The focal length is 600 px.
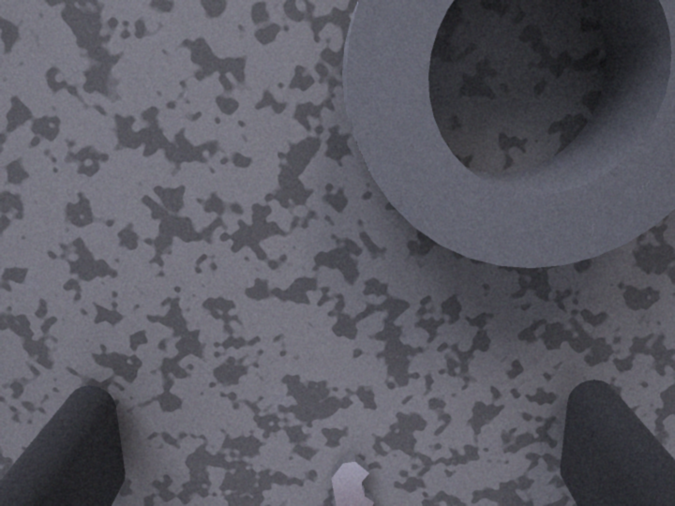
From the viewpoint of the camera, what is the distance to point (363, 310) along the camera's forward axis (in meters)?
0.108

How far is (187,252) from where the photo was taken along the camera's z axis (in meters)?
0.104

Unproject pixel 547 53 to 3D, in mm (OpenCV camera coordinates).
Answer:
(34, -32, 96)

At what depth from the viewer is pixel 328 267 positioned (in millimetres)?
105

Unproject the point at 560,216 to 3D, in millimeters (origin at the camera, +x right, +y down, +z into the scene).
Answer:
(31, -5, 84)

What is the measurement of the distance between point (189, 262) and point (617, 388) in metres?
0.083

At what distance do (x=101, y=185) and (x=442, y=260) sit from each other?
2.36 inches

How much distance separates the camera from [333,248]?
4.11 inches

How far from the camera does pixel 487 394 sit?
113 millimetres

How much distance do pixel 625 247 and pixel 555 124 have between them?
26 millimetres

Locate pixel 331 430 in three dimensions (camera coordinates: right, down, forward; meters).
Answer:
(-0.001, 0.034, 0.115)

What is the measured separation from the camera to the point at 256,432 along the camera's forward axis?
4.51 inches

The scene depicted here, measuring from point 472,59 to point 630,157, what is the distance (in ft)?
0.097

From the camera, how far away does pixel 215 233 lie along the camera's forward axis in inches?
4.06

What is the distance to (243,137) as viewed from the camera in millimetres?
99

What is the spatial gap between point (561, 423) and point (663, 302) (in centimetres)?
3.0

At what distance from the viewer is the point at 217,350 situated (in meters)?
0.110
